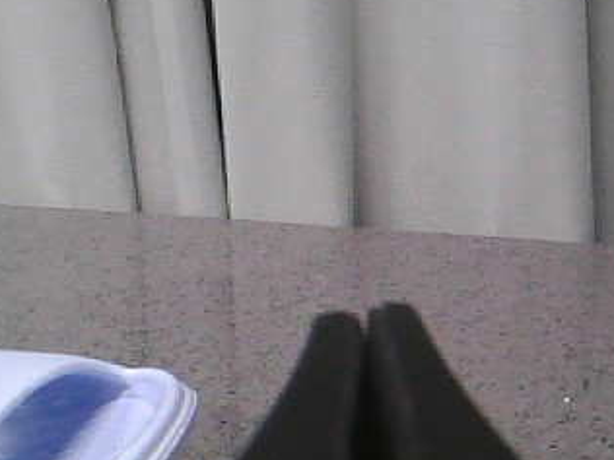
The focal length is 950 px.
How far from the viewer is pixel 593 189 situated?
629 mm

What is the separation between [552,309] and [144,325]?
0.231m

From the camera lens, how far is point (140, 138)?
72.5 cm

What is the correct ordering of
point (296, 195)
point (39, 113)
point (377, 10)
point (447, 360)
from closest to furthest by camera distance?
point (447, 360)
point (377, 10)
point (296, 195)
point (39, 113)

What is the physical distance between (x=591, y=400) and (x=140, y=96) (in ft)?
1.343

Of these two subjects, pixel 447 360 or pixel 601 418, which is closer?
pixel 601 418

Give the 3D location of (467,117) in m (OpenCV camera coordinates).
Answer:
(0.109, -0.076, 0.636)

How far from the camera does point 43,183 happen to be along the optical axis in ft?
2.488

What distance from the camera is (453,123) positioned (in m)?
0.643

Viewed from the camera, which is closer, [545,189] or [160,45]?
[545,189]

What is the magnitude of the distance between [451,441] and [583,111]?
0.560m

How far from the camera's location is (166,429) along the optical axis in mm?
286

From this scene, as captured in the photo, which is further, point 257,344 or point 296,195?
point 296,195

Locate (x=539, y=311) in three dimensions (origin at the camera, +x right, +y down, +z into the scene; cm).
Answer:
(13.2, 4.6, 54.1)

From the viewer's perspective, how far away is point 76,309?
22.76 inches

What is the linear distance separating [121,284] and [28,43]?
0.226m

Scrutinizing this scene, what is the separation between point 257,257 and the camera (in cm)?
63.7

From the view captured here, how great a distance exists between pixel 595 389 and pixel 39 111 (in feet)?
1.539

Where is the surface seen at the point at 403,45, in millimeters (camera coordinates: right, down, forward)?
(66, -127, 643)

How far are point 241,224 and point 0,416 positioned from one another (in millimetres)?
423

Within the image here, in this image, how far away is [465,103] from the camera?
0.634 metres

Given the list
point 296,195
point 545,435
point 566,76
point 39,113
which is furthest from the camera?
point 39,113

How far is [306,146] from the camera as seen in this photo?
26.46 inches
